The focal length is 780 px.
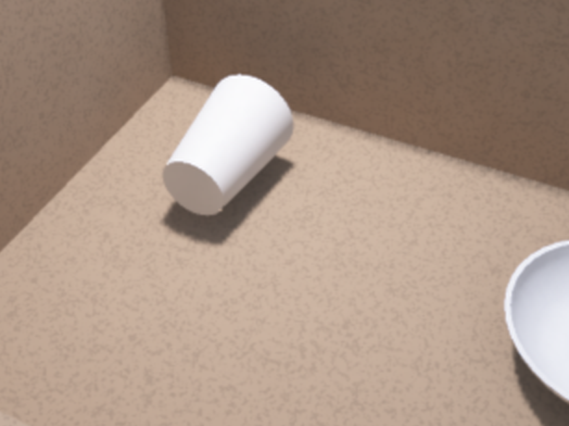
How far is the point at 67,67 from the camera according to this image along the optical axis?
545 mm

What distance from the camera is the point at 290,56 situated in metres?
0.610

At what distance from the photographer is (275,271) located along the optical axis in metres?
0.528

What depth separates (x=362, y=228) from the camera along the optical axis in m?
0.555

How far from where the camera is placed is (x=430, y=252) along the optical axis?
0.538m

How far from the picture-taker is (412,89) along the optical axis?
1.903ft

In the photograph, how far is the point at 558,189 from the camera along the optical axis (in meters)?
0.580
